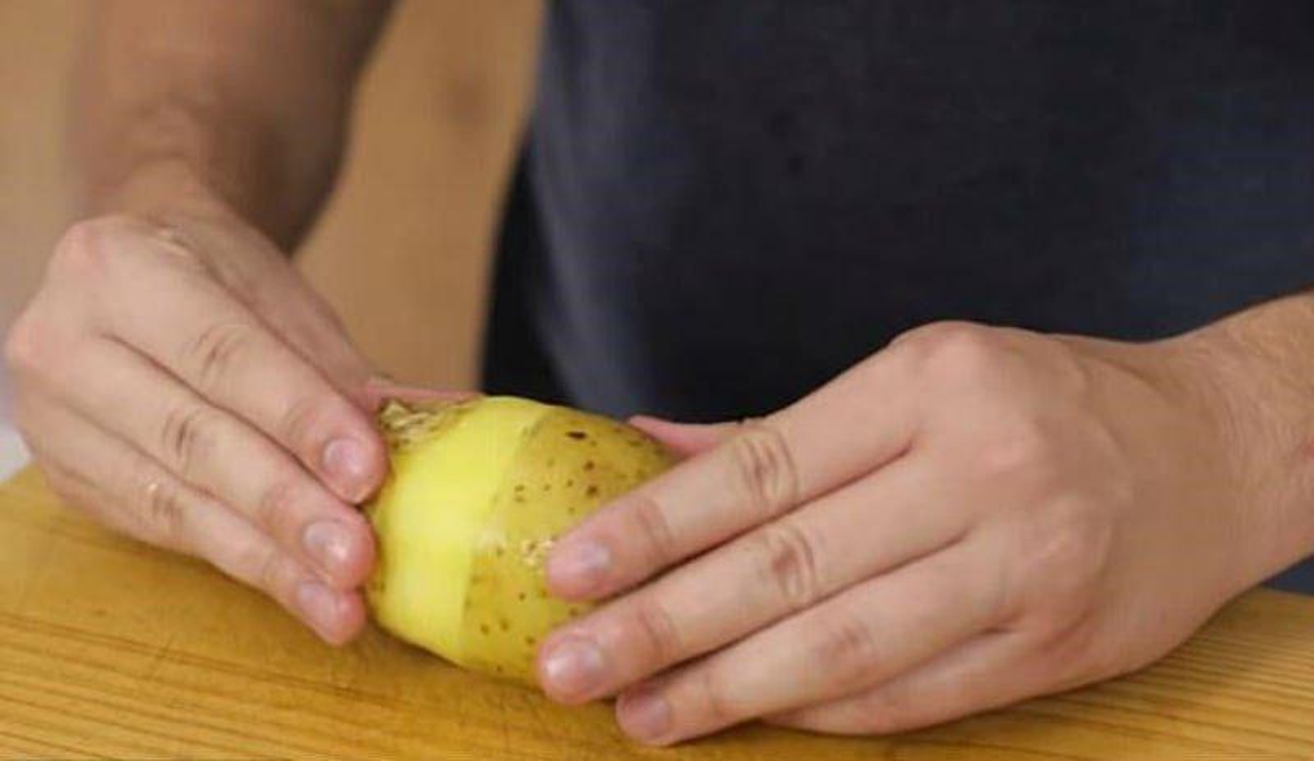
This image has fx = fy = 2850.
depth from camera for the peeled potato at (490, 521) about 0.64 m
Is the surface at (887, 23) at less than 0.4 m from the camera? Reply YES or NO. NO
